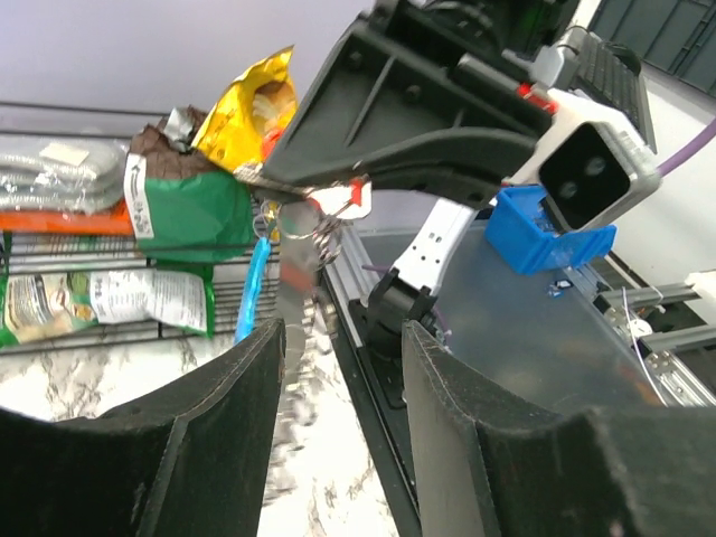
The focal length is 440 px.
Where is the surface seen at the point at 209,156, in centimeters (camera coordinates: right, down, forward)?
(-15.5, -12.1, 44.8)

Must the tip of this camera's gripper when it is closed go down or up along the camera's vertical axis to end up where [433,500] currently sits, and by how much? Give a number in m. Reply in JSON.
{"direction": "down", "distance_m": 0.024}

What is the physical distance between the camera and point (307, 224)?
6.95 inches

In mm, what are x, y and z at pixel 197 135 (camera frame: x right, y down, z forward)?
(-164, -138, 437)

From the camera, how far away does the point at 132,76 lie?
0.563 meters

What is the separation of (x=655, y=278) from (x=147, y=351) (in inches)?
98.13

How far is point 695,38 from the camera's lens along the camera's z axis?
1947mm

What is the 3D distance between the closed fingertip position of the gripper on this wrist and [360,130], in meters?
0.085

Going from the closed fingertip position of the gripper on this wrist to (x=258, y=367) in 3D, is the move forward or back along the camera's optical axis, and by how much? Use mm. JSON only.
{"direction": "back", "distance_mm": 41}

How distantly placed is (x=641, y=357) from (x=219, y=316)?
728 millimetres

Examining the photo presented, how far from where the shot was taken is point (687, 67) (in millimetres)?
1987

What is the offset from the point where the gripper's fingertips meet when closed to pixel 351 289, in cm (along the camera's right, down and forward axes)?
(-0.9, 0.7, 60.4)

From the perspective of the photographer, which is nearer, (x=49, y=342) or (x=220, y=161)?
(x=220, y=161)

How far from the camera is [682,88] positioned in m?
2.040

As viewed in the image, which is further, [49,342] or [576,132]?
[49,342]

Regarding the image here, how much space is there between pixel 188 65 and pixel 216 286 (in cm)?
31.6

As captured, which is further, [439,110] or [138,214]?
[138,214]

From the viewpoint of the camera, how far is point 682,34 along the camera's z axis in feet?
6.520

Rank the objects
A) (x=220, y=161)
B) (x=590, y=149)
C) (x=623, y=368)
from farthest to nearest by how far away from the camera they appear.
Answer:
(x=623, y=368), (x=220, y=161), (x=590, y=149)

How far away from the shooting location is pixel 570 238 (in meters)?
0.834

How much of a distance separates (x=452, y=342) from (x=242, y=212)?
39.3 cm

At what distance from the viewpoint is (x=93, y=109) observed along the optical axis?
562 mm

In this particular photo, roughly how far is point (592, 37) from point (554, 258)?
1.421 feet

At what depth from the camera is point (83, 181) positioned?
49.0cm

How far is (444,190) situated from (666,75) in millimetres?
2529

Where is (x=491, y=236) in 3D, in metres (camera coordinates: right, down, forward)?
(0.275, -0.078, 0.922)

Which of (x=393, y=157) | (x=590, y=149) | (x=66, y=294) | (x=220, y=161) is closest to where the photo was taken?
(x=393, y=157)
